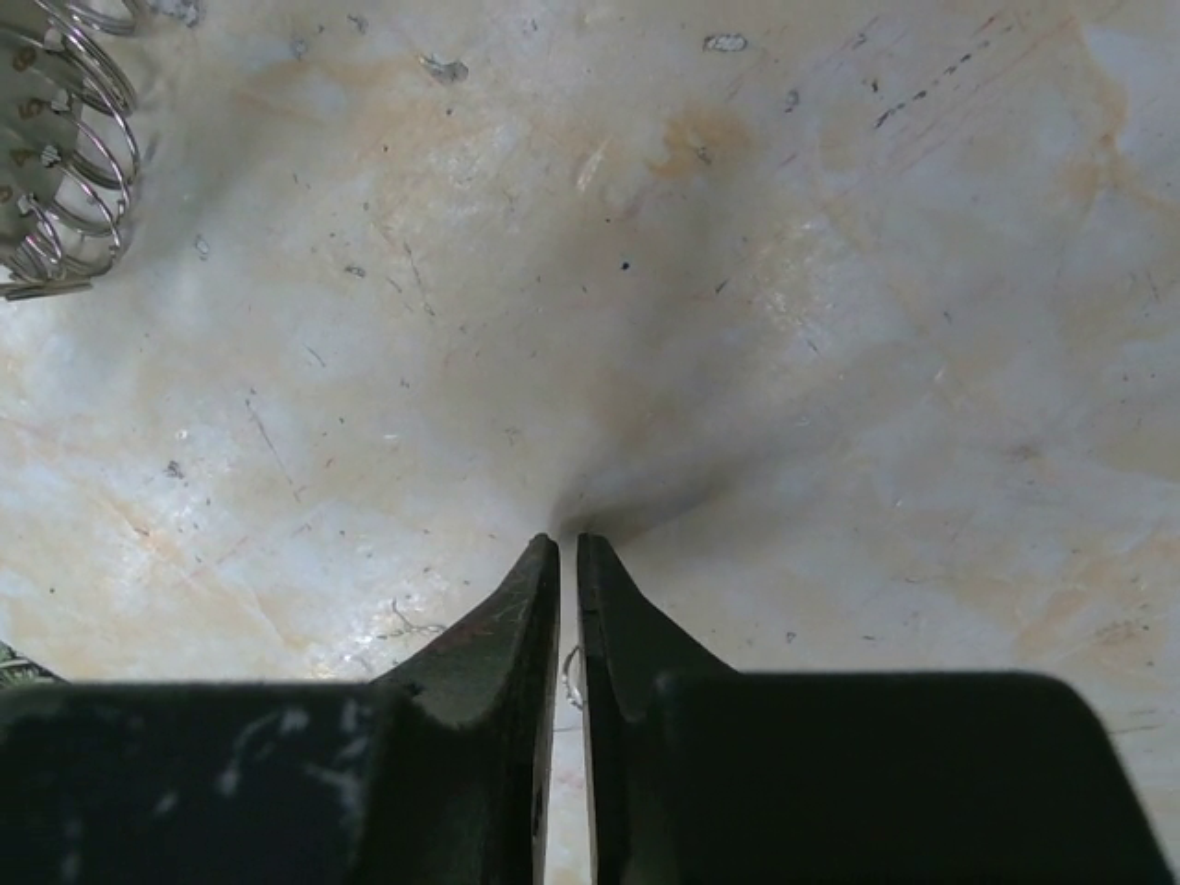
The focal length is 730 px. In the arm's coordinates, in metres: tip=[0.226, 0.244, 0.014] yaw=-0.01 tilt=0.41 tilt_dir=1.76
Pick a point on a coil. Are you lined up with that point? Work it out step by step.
Coil: at (70, 161)
Spot straight below the gripper: (573, 536)
Error right in the image ≈ -0.087 m
Error up in the image ≈ 0.073 m
Image right, in the arm's axes = (cos(yaw), sin(yaw)) = (cos(-0.01), sin(-0.01)) = (1.000, -0.010)
Image up, in the arm's axes = (-sin(yaw), cos(yaw)) = (0.010, 1.000)
Move = error right × image right + error up × image up = -0.087 × (1.000, -0.010) + 0.073 × (0.010, 1.000) = (-0.086, 0.074) m
New position = tip + move = (0.226, 0.244) + (-0.086, 0.074) = (0.140, 0.318) m
Length of the move = √((-0.086)² + 0.074²) = 0.113 m
Lined up (within 0.02 m)? 0.113 ≥ 0.02, so no
